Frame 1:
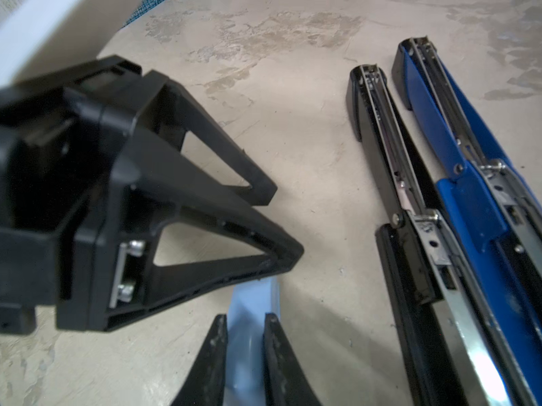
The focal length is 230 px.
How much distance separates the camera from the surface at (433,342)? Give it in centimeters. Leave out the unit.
11.7
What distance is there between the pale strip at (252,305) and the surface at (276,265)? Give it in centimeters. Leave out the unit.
2.2
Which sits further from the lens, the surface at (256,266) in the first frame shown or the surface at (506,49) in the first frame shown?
surface at (506,49) in the first frame shown
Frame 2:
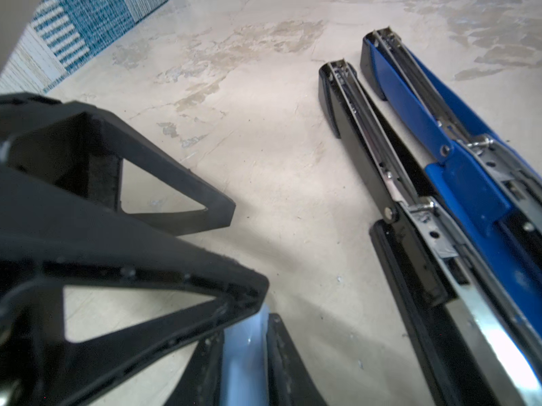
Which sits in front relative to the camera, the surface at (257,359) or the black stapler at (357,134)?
surface at (257,359)
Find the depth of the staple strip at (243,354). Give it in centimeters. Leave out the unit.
8.8
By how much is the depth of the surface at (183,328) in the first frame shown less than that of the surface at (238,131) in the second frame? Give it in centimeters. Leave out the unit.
7.6
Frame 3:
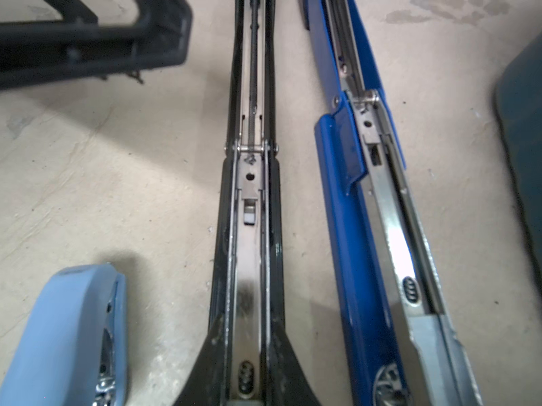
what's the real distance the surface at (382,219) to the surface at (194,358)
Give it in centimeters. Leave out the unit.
10.2
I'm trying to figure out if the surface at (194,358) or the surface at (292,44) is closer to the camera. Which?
surface at (194,358)
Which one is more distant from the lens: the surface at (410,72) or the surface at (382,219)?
surface at (410,72)
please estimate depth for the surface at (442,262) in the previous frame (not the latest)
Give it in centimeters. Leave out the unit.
10.4
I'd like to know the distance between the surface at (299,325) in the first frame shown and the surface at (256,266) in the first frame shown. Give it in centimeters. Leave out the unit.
5.8
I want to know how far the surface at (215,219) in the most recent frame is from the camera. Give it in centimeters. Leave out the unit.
12.3
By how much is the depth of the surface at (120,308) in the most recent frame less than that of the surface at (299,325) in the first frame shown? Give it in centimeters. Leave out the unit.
3.6
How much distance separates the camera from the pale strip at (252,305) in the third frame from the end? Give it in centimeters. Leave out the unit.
10.5
